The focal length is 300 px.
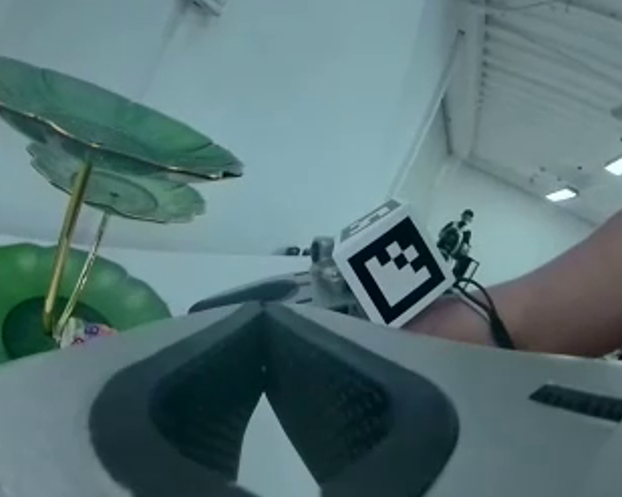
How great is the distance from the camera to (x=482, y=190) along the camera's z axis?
5.126 m

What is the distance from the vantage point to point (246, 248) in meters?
1.024

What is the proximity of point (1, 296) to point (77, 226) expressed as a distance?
29.0 cm

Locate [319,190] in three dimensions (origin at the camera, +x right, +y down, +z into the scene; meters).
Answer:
(0.035, -0.231, 1.219)

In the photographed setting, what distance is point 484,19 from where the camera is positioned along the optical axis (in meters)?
1.765

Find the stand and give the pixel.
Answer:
(99,121)

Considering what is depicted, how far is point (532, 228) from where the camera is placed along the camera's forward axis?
15.902 feet

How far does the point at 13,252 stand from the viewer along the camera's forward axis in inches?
10.37

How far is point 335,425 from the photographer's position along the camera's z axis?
0.085 m

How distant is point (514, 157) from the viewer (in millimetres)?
4292

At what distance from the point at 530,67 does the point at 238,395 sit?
10.476 feet

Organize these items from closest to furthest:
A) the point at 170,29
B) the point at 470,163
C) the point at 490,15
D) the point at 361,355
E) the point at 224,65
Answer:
the point at 361,355 < the point at 170,29 < the point at 224,65 < the point at 490,15 < the point at 470,163

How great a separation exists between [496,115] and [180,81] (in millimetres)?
4043

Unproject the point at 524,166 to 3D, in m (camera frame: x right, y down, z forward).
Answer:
(3.455, -1.091, 4.389)

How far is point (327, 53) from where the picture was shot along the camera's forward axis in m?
0.761

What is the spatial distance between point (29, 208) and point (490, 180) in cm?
603.4

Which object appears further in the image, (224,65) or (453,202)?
(453,202)

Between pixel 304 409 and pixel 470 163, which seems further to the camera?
pixel 470 163
